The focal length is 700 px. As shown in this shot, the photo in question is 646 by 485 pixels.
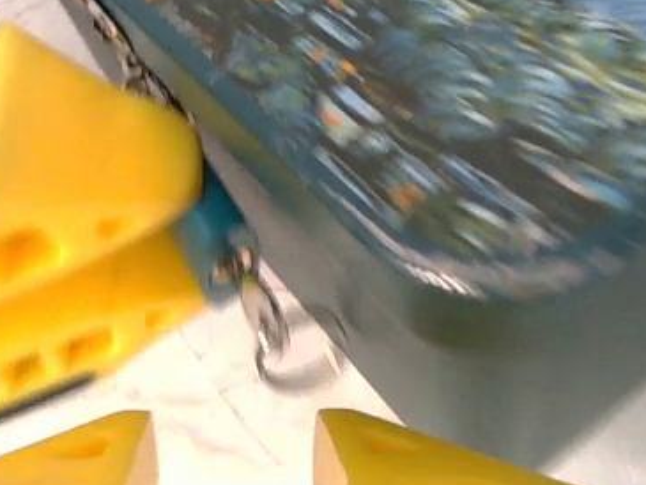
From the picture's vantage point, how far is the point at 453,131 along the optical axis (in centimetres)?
8.4

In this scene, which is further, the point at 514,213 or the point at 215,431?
the point at 215,431

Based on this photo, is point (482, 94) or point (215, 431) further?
point (215, 431)

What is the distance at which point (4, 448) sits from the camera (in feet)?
0.878

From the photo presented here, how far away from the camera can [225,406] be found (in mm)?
219

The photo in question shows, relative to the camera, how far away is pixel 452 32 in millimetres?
90

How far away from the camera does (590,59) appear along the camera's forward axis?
8.6cm

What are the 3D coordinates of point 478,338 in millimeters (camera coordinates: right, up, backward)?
(17, -10, -80)

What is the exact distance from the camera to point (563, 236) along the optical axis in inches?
3.02

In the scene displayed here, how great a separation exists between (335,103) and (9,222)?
0.045m

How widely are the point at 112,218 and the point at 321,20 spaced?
0.041 metres

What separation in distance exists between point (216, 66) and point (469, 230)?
4.0cm

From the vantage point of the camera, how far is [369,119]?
0.085 m

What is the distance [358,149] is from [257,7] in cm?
2.8

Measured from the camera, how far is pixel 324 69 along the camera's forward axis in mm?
88

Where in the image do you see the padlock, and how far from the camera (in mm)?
(220, 234), 106 mm

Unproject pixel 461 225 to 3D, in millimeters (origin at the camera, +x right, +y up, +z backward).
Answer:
(15, 2, -79)

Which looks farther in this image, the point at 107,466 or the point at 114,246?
the point at 114,246

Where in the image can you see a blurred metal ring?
(271, 335)
